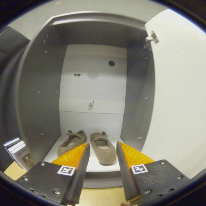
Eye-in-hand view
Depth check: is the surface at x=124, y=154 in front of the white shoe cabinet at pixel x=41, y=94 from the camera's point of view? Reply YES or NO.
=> YES.
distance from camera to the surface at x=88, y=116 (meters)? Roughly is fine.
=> The surface at x=88, y=116 sits about 0.47 meters away.
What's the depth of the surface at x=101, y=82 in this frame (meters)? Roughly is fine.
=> Estimated at 0.47 meters.
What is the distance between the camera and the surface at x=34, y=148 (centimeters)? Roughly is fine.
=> Somewhere near 19 centimeters.
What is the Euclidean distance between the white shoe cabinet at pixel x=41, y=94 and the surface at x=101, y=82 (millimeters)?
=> 296 millimeters or so.
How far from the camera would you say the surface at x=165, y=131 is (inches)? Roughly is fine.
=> The camera is 7 inches from the surface at x=165, y=131.
